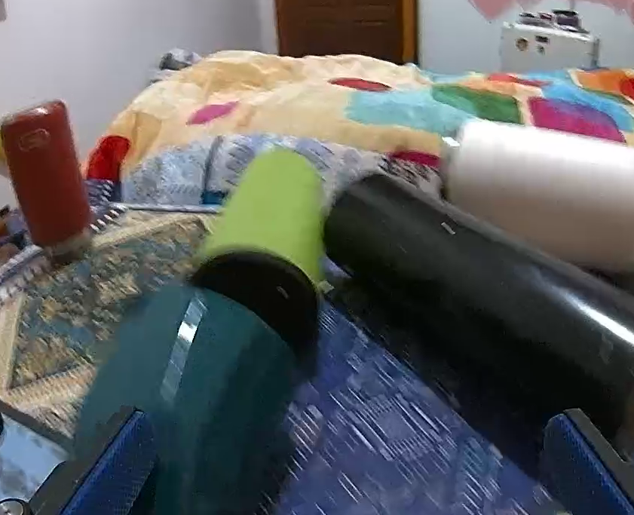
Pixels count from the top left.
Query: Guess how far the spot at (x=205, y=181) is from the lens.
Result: roughly 58.4 cm
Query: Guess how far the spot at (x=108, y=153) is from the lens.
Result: roughly 74.8 cm
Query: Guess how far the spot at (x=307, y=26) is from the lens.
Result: roughly 259.4 cm
